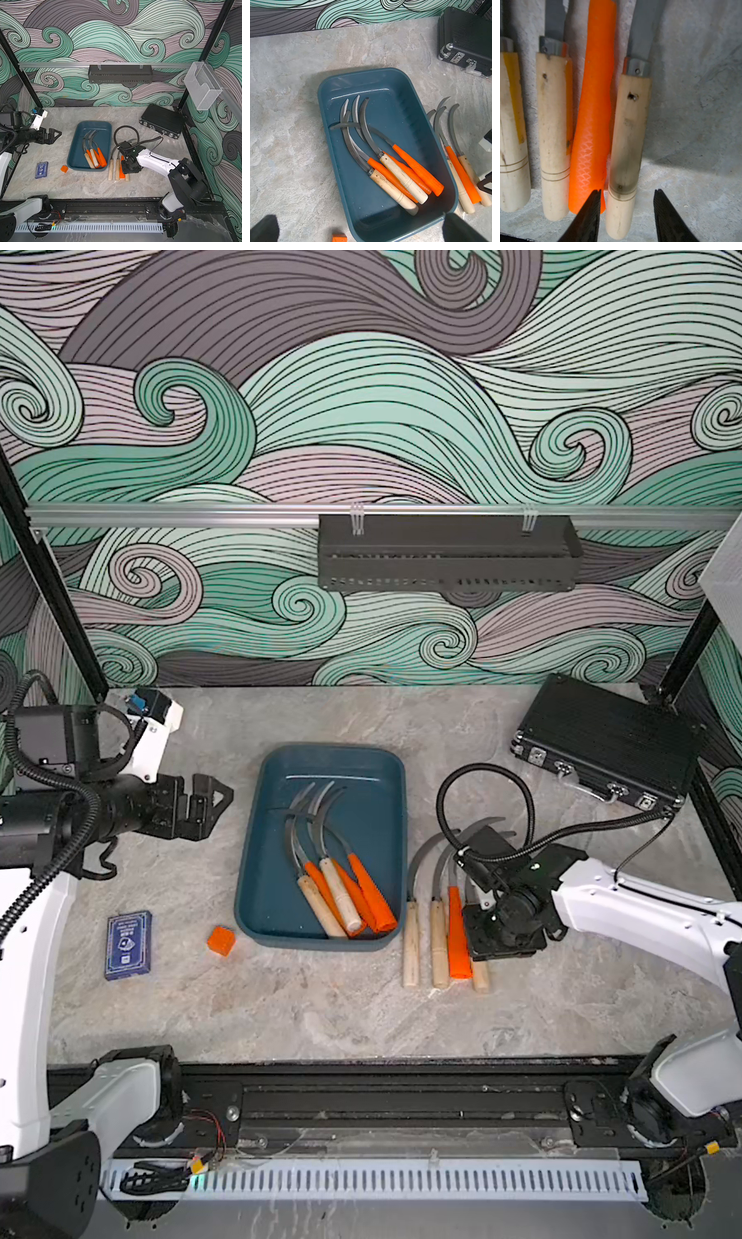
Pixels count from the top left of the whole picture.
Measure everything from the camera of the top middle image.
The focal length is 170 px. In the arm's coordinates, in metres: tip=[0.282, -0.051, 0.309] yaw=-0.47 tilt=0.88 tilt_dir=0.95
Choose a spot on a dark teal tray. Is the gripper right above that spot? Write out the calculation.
Dark teal tray: at (395, 96)
Going straight down, the gripper lands at: (336, 203)
Offset right in the image ~ 0.158 m
Offset up in the image ~ 0.268 m
Image right, in the arm's axes = (cos(yaw), sin(yaw)) = (cos(-0.47), sin(-0.47)) = (0.892, -0.453)
Image up, in the arm's axes = (-sin(yaw), cos(yaw)) = (0.453, 0.892)
Move = offset right * image right + offset up * image up = 0.158 * (0.892, -0.453) + 0.268 * (0.453, 0.892) = (0.262, 0.167) m
New position = tip + move = (0.282, -0.051) + (0.262, 0.167) = (0.544, 0.116) m
Length of the move = sqrt(0.262**2 + 0.167**2) = 0.311 m
Lined up (within 0.02 m)? 0.311 >= 0.02, so no
